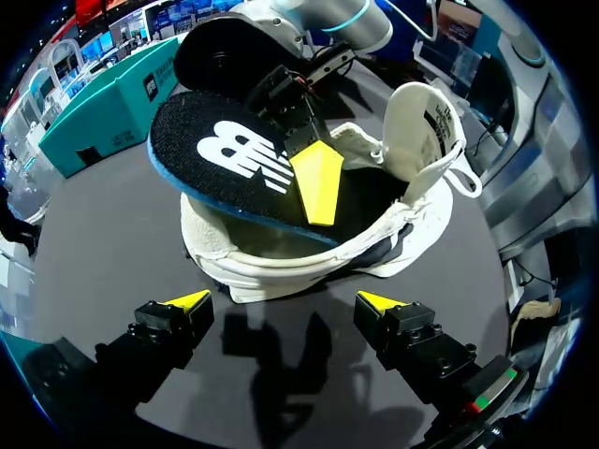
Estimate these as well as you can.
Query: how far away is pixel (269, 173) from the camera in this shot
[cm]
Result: Around 8 centimeters.
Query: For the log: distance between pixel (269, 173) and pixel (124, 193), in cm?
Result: Just about 28 centimeters.
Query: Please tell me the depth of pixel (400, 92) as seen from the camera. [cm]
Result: Roughly 8 centimeters from the viewpoint.
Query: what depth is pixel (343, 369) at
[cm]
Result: I'd say 15 centimeters.
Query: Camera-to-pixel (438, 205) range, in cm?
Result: 17 centimeters, roughly.
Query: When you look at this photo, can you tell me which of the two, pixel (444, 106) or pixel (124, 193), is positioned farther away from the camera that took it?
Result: pixel (124, 193)
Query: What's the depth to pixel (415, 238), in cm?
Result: Approximately 17 centimeters.
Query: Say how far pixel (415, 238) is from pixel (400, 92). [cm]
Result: Around 13 centimeters.
